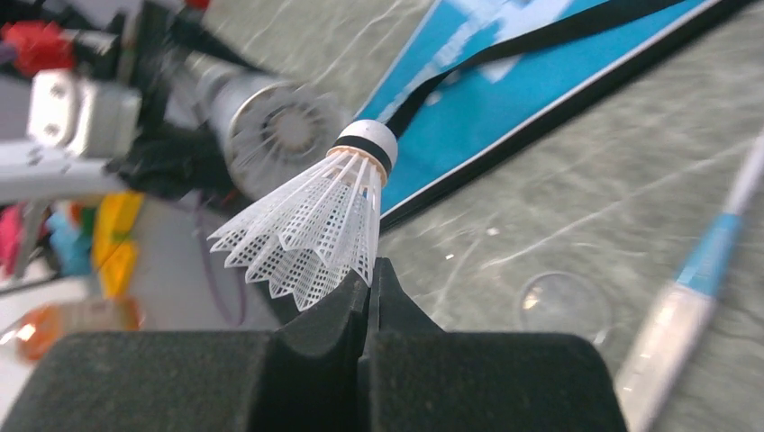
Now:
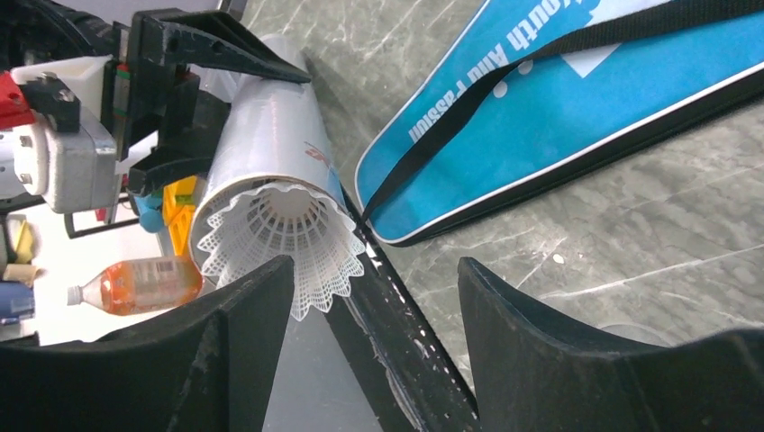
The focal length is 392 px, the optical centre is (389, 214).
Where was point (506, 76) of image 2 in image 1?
[438, 86]
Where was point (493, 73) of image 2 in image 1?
[427, 83]
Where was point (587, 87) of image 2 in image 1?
[501, 88]
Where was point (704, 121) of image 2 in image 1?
[585, 108]
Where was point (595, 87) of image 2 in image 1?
[506, 88]
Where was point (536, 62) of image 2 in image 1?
[461, 72]
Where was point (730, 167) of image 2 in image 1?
[605, 140]
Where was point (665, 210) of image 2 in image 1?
[567, 178]
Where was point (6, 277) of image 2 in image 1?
out of view
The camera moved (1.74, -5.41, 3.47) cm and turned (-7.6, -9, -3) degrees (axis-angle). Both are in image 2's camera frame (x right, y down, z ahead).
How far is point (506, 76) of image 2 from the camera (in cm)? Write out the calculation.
Match in image 1: (438, 86)
Lens distortion: small
Without the rotation = (438, 86) rotated by (7.6, 9, 3) degrees = (516, 24)
Disparity in y = 24 − 76 = -52 px
Pixels from centre = 24 − 214 = -190 px
Depth = (focal length × move down − pixels from centre × move ahead) ÷ disparity = (392 × (-5.41) − (-190) × 3.47) ÷ (-52) = (-2120.72 − (-659.3)) ÷ (-52) = -1461.42 ÷ (-52) = 28.1 cm
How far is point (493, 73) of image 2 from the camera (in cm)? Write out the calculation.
Match in image 1: (427, 83)
Lens distortion: small
Without the rotation = (427, 83) rotated by (7.6, 9, 3) degrees = (504, 21)
Disparity in y = 21 − 73 = -52 px
Pixels from centre = 21 − 214 = -193 px
Depth = (focal length × move down − pixels from centre × move ahead) ÷ disparity = (392 × (-5.41) − (-193) × 3.47) ÷ (-52) = (-2120.72 − (-669.71)) ÷ (-52) = -1451.01 ÷ (-52) = 27.9 cm
